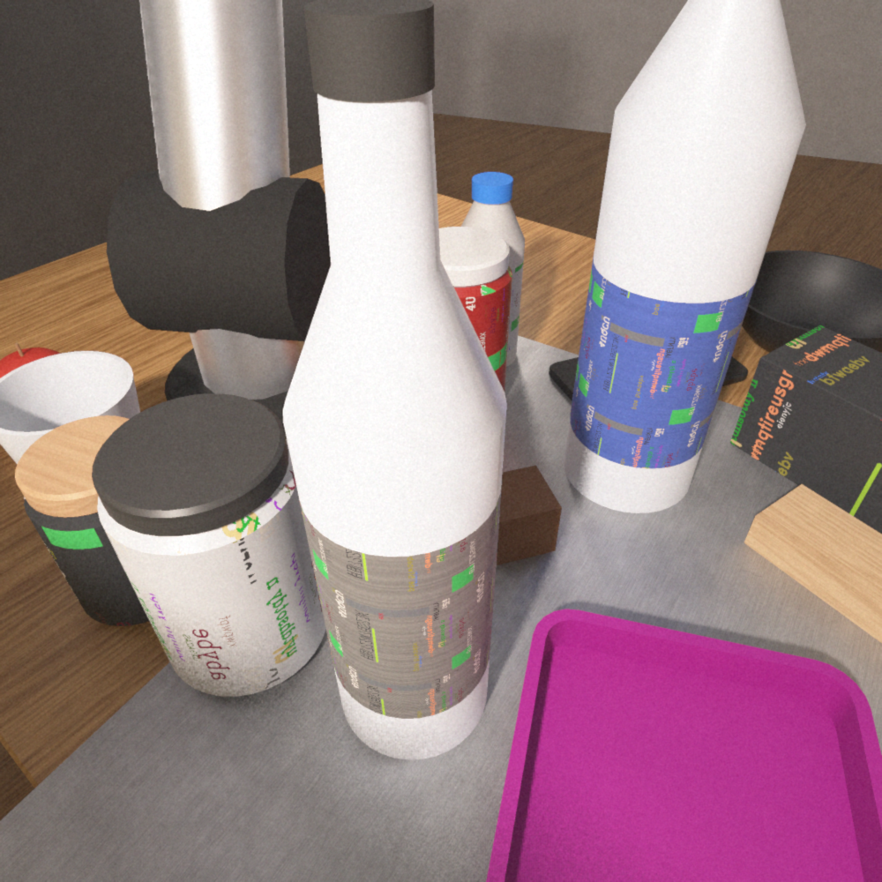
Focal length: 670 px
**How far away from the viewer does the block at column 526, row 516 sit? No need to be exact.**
~39cm

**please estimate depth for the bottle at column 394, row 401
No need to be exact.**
~19cm

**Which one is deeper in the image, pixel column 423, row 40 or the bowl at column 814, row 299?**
The bowl at column 814, row 299

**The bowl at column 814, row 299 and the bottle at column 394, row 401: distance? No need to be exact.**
~57cm

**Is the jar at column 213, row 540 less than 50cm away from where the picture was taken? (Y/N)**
Y

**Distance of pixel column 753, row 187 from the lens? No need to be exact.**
~31cm

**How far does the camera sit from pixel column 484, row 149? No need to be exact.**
~332cm

